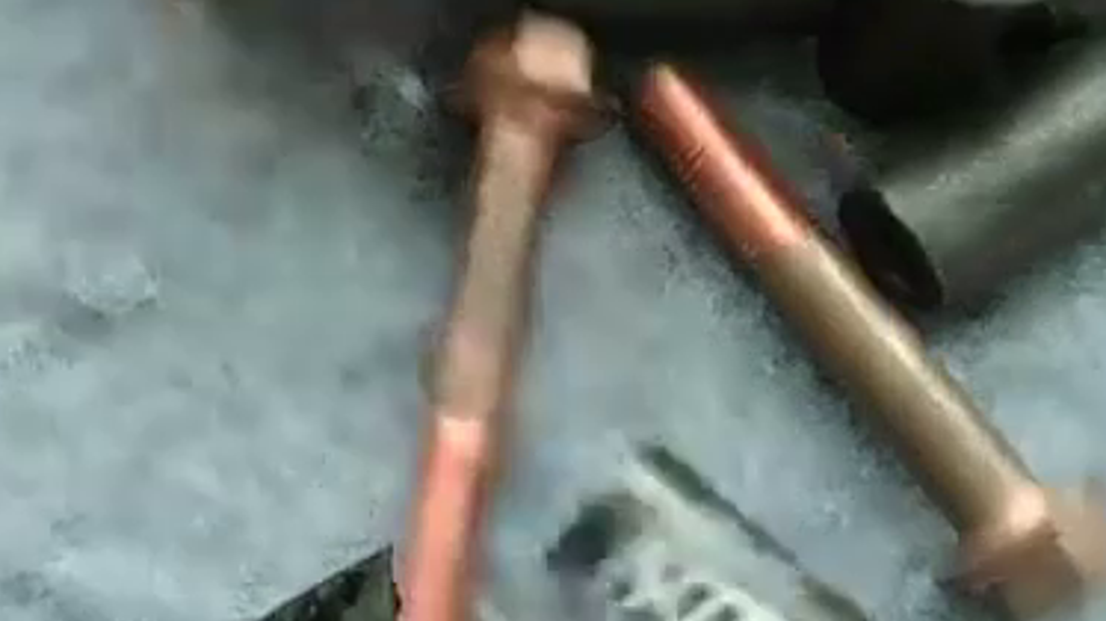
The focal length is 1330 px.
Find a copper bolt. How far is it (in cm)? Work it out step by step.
Location: (1039, 542)
Edge pixels: (692, 200), (1083, 591)
Apparent span = sqrt((1083 - 692)^2 + (591 - 200)^2) = 553 px
Real span: about 5.3 cm
Distance from the camera = focal length * real span / apparent span = 1330 * 5.3 / 553 = 12.7 cm
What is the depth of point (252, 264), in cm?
14.0
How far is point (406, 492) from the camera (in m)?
0.135
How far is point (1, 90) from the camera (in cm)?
14.4
